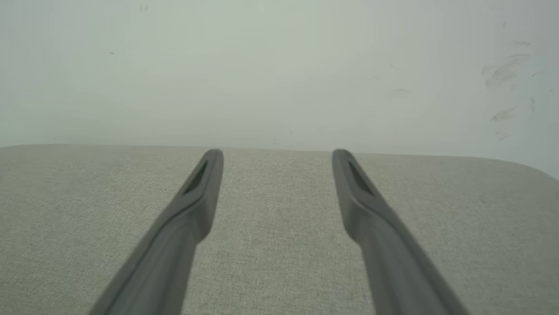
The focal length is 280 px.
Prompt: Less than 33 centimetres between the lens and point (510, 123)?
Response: No.

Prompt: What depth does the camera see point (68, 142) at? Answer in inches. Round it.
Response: Around 29 inches.

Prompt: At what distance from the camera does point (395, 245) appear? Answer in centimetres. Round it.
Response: Around 7 centimetres.

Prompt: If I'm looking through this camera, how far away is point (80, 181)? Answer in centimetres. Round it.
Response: Around 40 centimetres.

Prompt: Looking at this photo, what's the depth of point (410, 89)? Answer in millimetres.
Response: Around 562 millimetres.

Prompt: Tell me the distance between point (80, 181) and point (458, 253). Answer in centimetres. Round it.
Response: Around 49 centimetres.

